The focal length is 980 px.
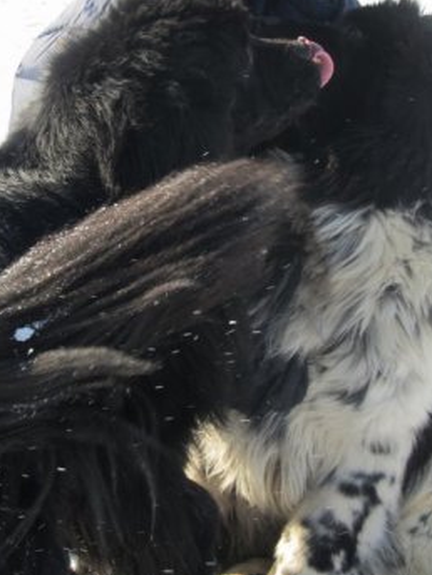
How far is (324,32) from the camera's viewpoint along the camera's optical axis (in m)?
2.22

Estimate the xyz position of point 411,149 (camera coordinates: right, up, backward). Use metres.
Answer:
(0.40, 0.28, -2.01)

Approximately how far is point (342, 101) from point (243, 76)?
0.27 meters

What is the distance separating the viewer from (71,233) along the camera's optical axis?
1.49 metres

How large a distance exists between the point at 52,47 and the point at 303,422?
1.04 metres

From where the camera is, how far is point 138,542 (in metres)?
1.60

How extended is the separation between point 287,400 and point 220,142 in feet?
1.77

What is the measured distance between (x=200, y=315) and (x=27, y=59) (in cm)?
136

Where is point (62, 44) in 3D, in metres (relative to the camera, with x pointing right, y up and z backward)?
(-0.33, 0.53, -2.10)

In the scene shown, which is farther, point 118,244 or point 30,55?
point 30,55

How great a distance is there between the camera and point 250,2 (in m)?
2.61

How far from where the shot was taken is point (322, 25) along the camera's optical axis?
7.38 feet

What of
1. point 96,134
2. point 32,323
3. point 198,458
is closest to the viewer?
point 32,323

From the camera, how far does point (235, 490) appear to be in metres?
2.22

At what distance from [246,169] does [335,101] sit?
0.69 metres

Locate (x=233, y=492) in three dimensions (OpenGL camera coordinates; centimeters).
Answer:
(4, -45, -223)

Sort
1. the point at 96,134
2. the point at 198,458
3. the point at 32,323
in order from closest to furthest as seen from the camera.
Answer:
the point at 32,323 → the point at 96,134 → the point at 198,458

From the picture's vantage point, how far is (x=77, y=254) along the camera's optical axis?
142cm

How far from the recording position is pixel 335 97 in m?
2.14

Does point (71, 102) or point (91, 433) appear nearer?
point (91, 433)

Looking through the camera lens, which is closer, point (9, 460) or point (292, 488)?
point (9, 460)

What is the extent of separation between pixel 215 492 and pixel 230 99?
89 centimetres

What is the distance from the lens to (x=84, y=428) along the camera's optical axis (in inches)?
55.3
